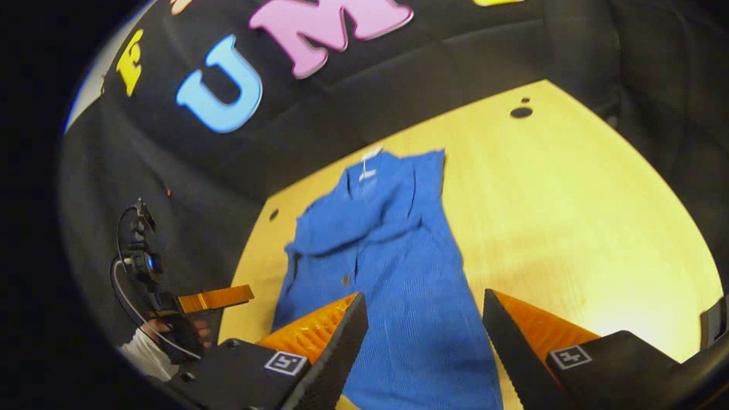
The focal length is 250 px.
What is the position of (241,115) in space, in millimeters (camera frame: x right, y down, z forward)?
(-428, -325, 699)

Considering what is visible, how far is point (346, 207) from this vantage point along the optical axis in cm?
56.0

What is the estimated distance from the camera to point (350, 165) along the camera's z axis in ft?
2.505

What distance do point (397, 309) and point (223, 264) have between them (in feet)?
3.374

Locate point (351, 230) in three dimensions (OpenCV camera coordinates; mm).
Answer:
(-26, 54, 466)

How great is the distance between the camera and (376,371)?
25.5 centimetres

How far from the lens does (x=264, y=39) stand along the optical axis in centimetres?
49.1

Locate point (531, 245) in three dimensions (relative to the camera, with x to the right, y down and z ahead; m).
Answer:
(0.204, 0.059, 0.252)

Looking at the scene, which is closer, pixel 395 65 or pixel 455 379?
pixel 455 379

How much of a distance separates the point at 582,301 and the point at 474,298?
0.435ft

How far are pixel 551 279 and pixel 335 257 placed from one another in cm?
36.8

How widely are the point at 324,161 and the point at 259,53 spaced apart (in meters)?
0.478

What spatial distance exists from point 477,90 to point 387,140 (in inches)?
12.64

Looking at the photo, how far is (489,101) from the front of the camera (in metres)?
0.562

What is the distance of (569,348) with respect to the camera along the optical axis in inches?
2.06

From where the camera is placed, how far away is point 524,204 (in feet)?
0.992

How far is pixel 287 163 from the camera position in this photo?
34.36 inches

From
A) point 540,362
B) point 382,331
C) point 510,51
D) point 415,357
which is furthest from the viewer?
point 510,51

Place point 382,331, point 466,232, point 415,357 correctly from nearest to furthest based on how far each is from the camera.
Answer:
1. point 415,357
2. point 382,331
3. point 466,232

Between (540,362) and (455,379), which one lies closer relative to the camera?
(540,362)

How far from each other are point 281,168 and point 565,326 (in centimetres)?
94.3

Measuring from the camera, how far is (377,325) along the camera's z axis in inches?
12.08
